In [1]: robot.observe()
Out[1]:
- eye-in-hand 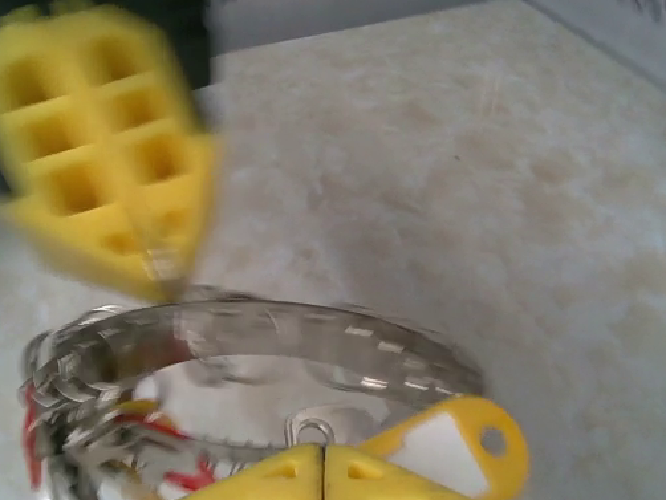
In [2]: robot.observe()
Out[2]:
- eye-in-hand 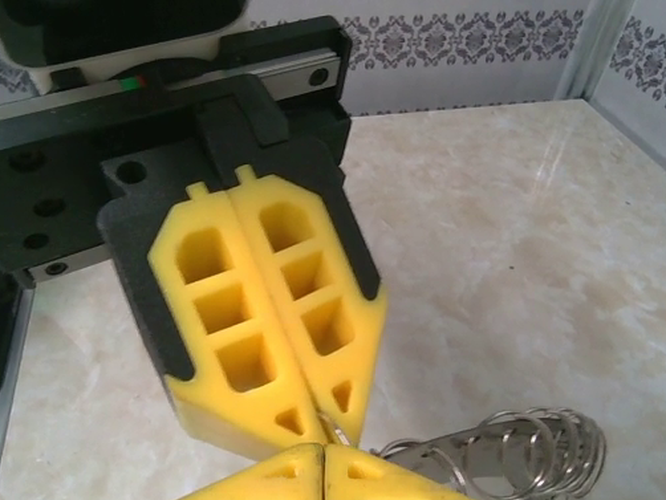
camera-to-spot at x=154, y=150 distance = 11.3cm
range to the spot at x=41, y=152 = 10.7cm
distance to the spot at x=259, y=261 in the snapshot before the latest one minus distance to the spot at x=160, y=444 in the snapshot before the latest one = 27.2cm
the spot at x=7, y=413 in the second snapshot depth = 36.6cm
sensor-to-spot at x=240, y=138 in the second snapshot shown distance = 11.5cm
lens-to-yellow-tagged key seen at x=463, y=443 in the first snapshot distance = 9.6cm
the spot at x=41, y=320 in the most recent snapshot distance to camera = 42.5cm
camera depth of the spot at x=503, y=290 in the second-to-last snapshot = 38.7cm
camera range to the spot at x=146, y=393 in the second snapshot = 38.2cm
